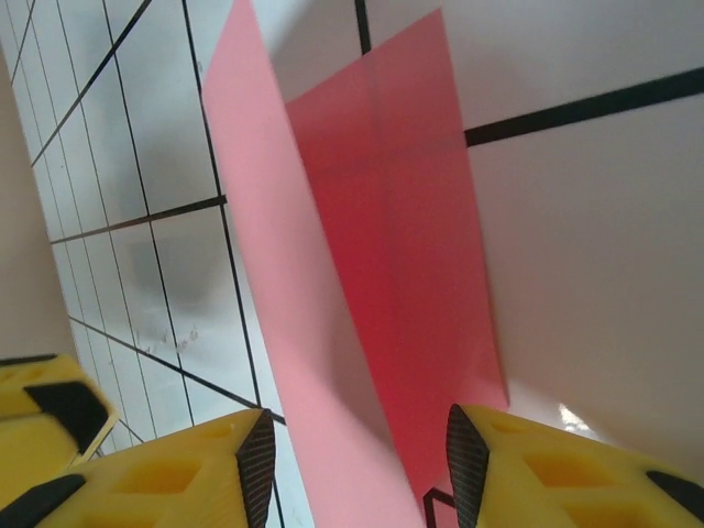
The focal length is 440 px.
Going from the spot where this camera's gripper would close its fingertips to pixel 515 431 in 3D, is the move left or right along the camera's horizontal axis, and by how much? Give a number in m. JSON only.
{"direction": "right", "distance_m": 0.026}

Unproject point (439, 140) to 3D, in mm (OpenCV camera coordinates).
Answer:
(21, -31, 105)

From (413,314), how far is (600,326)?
49 mm

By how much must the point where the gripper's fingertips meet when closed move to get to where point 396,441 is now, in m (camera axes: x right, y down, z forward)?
(0.012, 0.021, 0.046)

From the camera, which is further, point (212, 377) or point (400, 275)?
point (212, 377)

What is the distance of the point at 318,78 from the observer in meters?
0.13

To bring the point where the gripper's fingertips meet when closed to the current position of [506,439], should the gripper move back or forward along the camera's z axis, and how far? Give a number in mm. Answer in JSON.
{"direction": "back", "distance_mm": 21}

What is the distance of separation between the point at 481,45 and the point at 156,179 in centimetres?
20.6

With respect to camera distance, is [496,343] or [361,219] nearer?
[496,343]

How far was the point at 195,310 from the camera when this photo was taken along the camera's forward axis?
9.55 inches

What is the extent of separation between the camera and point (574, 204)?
0.280 ft

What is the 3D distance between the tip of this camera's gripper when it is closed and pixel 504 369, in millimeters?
38

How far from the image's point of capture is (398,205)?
0.388 ft

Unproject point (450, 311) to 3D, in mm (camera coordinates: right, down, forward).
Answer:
(26, 11, 113)

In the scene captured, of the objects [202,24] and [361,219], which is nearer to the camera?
[361,219]

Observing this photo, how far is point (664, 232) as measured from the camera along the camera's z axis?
75mm

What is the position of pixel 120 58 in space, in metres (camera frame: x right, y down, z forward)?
(-0.133, -0.121, 0.248)

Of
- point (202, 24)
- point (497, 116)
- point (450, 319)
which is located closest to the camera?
point (497, 116)

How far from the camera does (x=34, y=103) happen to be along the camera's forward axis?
45.9 centimetres

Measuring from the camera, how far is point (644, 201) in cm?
7.7

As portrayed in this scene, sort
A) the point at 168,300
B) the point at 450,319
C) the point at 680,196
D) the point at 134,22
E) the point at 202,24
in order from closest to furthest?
the point at 680,196 < the point at 450,319 < the point at 202,24 < the point at 134,22 < the point at 168,300

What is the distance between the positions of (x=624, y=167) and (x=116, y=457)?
10.0cm

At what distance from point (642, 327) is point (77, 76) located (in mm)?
384

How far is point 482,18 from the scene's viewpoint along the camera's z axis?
0.09 m

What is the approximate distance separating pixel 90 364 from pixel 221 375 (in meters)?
0.40

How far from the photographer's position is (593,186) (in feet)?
0.27

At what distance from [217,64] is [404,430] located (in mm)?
152
